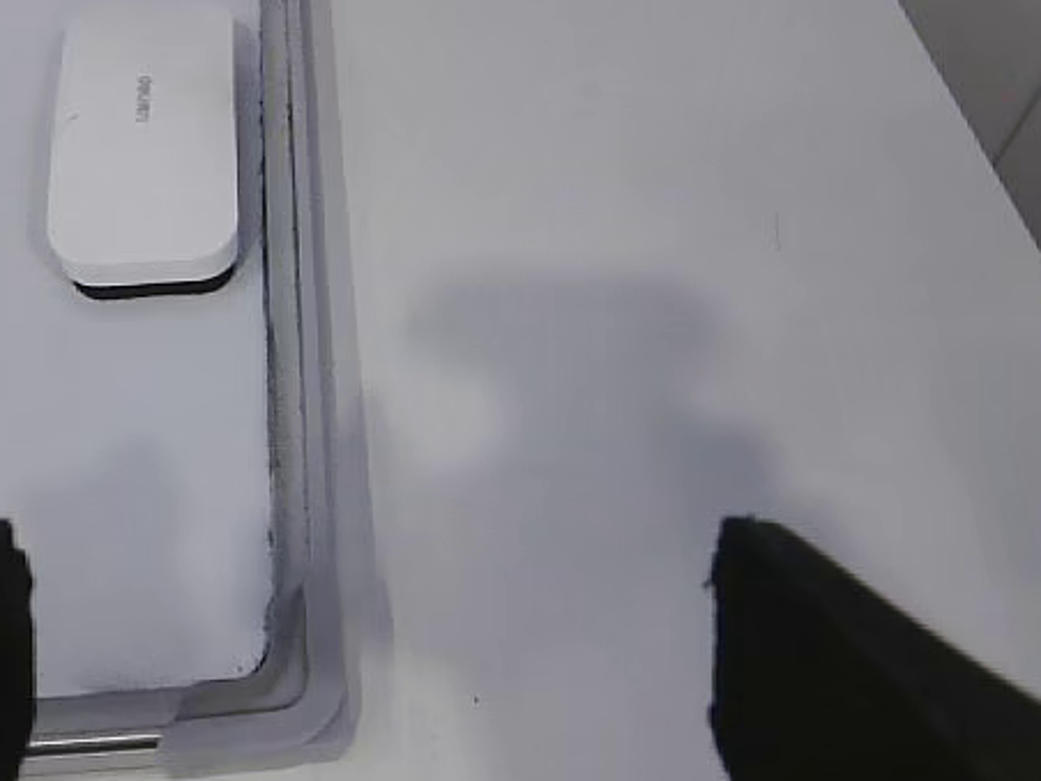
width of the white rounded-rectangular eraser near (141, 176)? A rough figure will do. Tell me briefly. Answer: Edge to edge, the white rounded-rectangular eraser near (141, 176) spans 6 centimeters.
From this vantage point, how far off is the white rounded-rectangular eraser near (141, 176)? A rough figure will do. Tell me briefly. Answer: The z-distance from the camera to the white rounded-rectangular eraser near (141, 176) is 38 centimeters.
